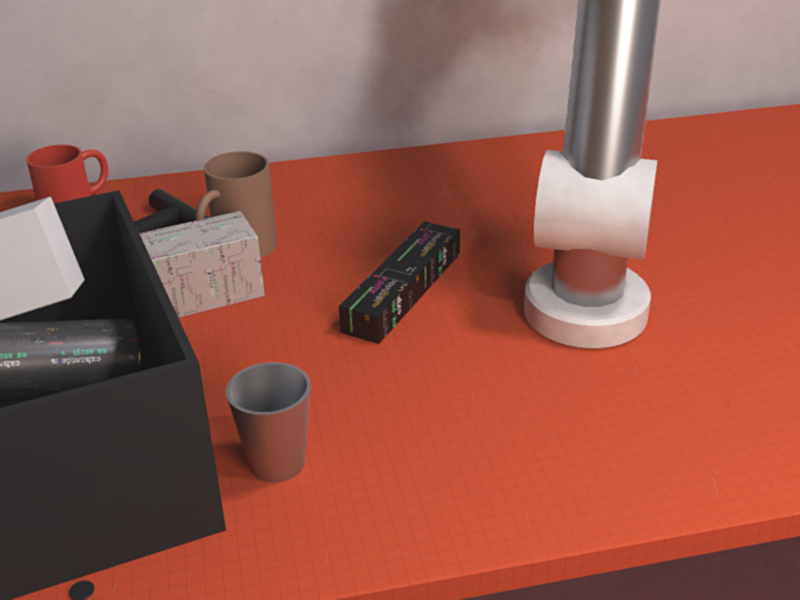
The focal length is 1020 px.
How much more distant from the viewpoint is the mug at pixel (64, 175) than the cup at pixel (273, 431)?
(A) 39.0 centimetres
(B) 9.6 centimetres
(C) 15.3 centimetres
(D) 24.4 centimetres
(A)
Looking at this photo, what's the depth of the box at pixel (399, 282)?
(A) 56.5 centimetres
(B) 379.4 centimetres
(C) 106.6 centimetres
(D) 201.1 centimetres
(C)
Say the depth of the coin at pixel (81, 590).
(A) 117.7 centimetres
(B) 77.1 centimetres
(B)
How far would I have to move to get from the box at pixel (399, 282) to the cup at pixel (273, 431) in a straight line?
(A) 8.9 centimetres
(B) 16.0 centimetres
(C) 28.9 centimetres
(C)
